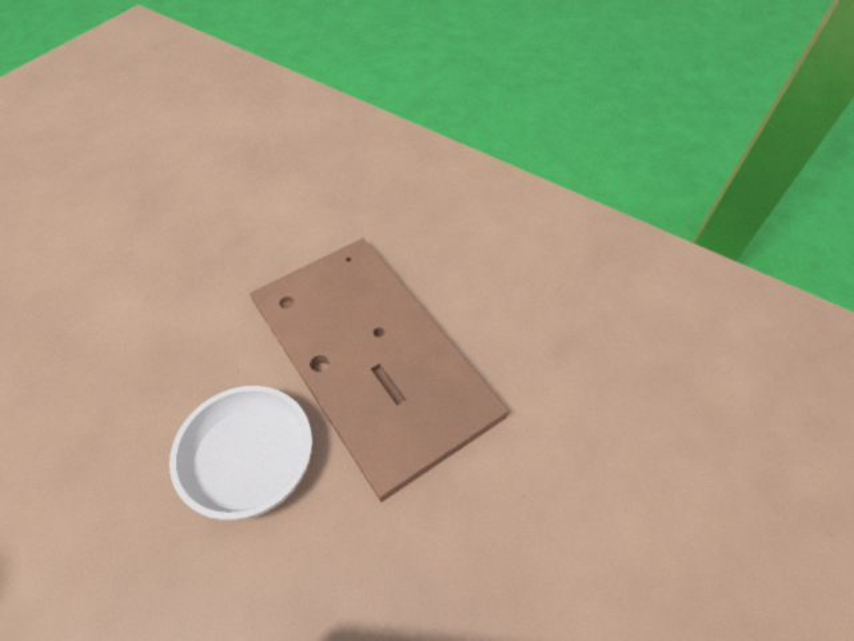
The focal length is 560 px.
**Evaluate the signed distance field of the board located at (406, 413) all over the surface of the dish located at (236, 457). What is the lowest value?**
Approximately 1.2 cm.

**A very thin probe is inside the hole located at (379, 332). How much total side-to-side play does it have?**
Approximately 0.8 cm.

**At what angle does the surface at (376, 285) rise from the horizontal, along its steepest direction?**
Approximately 0 degrees.

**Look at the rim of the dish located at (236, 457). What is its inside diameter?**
Approximately 7.2 cm.

